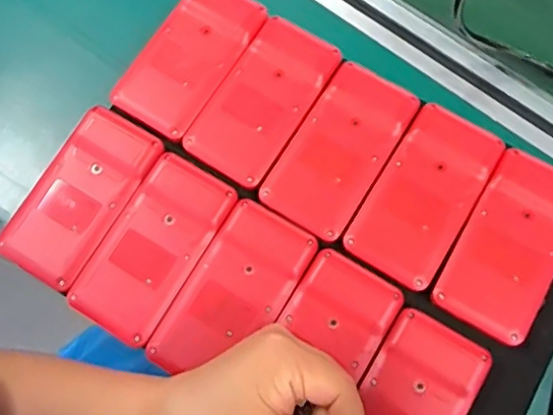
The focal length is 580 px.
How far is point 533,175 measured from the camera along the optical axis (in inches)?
15.07

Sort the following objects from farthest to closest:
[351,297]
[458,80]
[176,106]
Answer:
[458,80], [176,106], [351,297]

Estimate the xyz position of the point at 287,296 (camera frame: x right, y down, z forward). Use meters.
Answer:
(0.007, 0.057, 0.372)

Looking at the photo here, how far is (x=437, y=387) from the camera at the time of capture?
352 millimetres

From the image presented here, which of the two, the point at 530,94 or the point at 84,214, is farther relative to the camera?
the point at 530,94

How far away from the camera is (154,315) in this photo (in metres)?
0.373

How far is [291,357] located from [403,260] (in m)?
0.124

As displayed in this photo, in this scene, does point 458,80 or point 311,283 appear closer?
point 311,283

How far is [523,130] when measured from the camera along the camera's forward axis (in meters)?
0.458

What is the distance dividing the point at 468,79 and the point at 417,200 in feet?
0.466

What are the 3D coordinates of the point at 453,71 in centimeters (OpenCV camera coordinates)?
(14.5, -11.1, 47.3)

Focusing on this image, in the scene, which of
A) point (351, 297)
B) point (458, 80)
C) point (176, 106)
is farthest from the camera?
point (458, 80)

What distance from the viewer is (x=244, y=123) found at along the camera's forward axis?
0.402 metres

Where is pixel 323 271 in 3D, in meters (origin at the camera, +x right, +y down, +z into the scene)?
(0.030, 0.041, 0.372)

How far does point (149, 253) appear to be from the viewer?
38.1cm

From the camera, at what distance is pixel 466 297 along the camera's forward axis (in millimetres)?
366

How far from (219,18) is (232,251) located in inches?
6.73

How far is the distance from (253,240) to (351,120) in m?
0.107

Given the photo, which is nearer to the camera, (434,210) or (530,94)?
(434,210)

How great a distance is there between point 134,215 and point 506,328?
0.817 ft

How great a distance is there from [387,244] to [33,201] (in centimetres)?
23.9

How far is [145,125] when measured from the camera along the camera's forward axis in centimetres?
40.3

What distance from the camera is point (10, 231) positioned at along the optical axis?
0.388 metres
